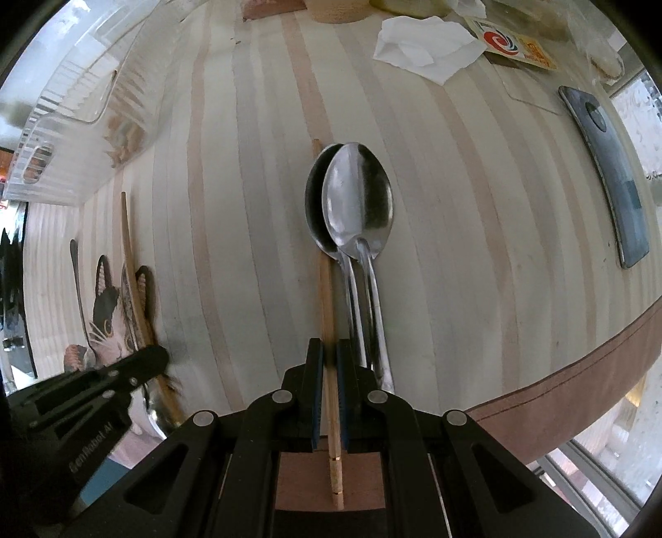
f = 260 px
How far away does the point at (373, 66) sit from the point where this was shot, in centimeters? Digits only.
12.0
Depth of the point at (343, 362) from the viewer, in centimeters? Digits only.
9.4
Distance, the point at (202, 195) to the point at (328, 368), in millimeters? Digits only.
124
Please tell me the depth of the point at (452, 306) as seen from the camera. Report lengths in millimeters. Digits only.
116
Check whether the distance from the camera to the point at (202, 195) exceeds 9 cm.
Yes
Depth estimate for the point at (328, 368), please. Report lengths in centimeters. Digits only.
11.7
